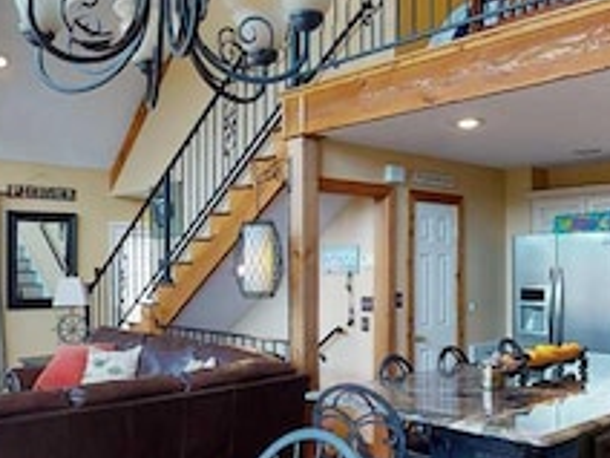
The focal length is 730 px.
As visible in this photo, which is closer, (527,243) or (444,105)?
(444,105)

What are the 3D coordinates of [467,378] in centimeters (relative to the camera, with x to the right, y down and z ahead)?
(76, 73, 353)

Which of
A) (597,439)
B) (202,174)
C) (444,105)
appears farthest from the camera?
(202,174)

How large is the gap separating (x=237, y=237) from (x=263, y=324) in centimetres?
182

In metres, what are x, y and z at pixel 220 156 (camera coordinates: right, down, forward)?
(-0.80, -0.63, 6.58)

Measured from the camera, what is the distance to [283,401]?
14.1 feet

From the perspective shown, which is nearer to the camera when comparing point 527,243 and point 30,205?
point 527,243

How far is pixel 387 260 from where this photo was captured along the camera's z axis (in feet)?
17.8

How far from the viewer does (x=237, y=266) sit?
5.97 metres

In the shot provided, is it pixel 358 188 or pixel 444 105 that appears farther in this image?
pixel 358 188

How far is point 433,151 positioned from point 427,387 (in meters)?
2.58

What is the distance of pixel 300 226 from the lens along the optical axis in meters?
4.69

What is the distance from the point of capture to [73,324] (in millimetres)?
7522

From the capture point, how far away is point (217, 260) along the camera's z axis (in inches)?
218

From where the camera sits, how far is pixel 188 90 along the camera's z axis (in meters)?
7.35

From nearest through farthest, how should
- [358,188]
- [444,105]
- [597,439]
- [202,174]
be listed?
1. [597,439]
2. [444,105]
3. [358,188]
4. [202,174]

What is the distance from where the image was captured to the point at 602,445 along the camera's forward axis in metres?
2.79

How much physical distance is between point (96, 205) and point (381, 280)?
12.9 feet

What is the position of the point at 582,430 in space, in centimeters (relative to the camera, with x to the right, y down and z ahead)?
(94, 70, 254)

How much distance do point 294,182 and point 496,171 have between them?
7.77 ft

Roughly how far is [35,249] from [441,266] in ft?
14.0

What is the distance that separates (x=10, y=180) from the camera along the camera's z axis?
7389 millimetres

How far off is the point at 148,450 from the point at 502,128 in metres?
2.86
